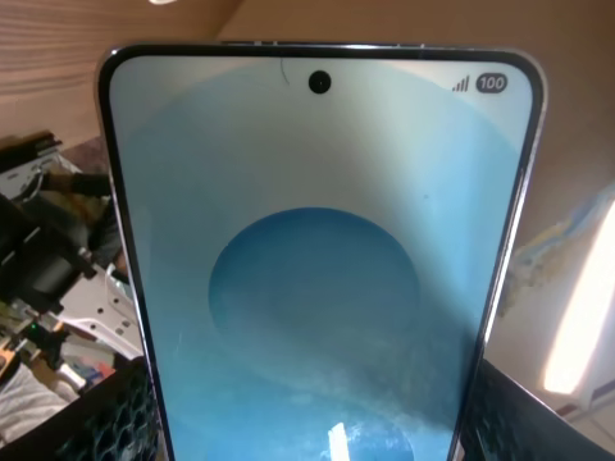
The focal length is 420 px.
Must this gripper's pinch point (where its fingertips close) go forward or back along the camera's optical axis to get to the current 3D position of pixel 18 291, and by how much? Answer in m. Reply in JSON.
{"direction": "forward", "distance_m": 0.317}

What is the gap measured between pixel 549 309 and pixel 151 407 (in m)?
2.775

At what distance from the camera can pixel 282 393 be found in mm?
90

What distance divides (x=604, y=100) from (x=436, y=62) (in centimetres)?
91.5

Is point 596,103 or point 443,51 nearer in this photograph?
point 443,51

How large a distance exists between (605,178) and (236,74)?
1.017m

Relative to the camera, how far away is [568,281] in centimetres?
243.0

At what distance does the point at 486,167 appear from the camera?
0.225 feet

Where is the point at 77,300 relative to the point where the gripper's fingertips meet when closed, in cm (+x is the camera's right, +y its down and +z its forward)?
(-24.0, 3.9, 33.7)

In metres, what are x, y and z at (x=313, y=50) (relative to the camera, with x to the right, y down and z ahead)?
(0.001, -0.027, 0.063)

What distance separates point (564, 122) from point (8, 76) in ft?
2.898

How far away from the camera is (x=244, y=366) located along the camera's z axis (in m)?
0.087

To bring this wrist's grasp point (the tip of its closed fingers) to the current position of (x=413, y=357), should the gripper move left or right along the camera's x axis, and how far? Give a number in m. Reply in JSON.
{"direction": "right", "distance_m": 0.022}

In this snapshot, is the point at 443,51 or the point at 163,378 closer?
the point at 443,51

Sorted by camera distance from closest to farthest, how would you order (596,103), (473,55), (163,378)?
(473,55), (163,378), (596,103)

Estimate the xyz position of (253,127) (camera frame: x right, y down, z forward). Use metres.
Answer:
(-0.009, -0.017, 0.067)

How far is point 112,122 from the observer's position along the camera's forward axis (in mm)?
67

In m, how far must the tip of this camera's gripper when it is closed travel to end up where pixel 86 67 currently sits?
0.523

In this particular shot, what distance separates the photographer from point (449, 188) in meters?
0.070

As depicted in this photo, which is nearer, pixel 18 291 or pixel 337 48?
pixel 337 48

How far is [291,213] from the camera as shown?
0.073 metres

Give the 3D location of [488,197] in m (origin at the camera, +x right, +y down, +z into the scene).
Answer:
(0.031, -0.006, 0.071)

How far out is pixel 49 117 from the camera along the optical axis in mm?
505

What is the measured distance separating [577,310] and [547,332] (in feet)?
0.655

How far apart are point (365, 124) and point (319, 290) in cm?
3.2

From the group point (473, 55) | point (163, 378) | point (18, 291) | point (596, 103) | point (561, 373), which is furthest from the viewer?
point (561, 373)

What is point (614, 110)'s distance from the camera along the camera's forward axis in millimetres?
778
